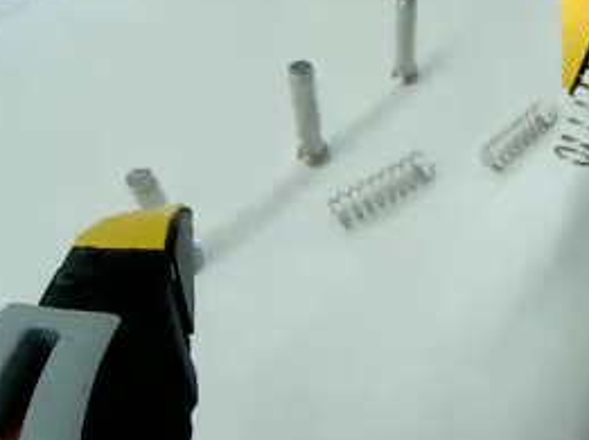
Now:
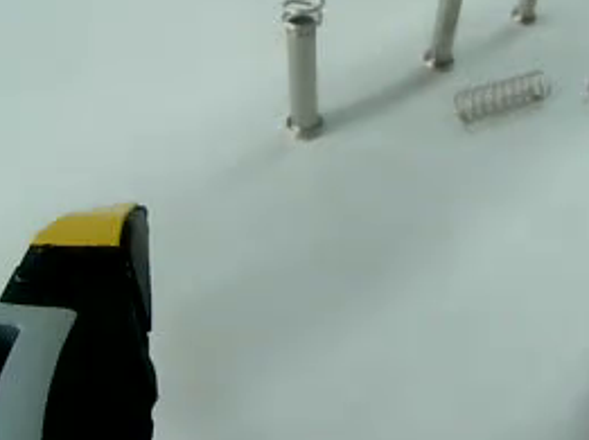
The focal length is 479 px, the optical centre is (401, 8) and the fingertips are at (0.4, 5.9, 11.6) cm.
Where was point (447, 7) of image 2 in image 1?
[304, 104]
